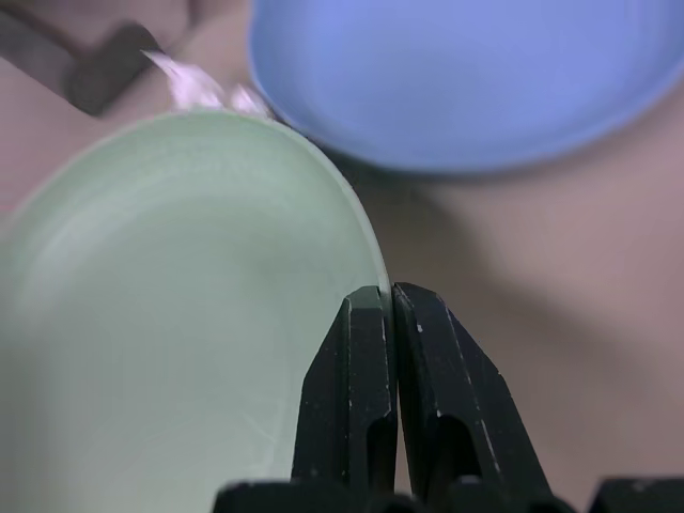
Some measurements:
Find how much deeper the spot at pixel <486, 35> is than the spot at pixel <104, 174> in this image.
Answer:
About 0.028 m.
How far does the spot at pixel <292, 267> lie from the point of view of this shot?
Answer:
About 0.134 m.
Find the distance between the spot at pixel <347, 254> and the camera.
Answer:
About 0.121 m.
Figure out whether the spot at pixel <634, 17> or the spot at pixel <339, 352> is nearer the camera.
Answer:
The spot at pixel <339, 352>.
